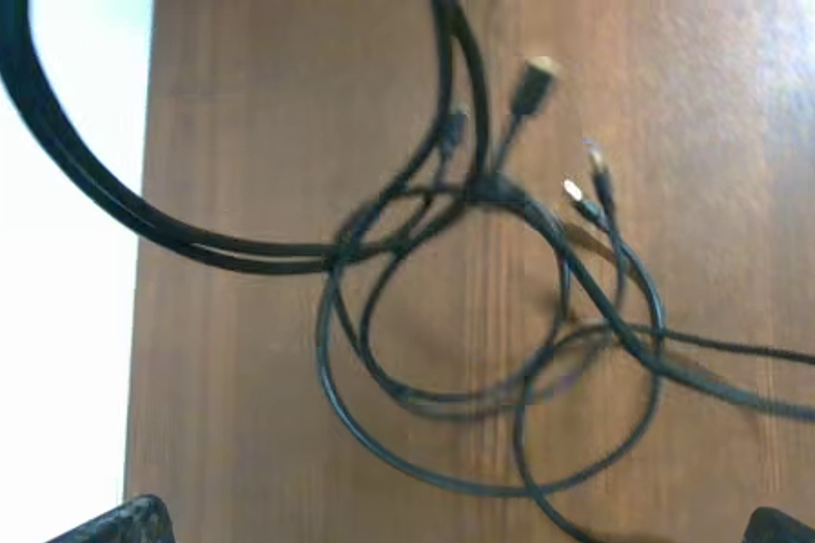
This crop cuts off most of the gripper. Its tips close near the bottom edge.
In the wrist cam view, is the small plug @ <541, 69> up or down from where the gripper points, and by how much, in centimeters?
5.0 cm up
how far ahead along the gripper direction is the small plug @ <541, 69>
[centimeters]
About 42.2 cm
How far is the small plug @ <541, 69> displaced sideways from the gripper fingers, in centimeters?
5.6 cm to the right
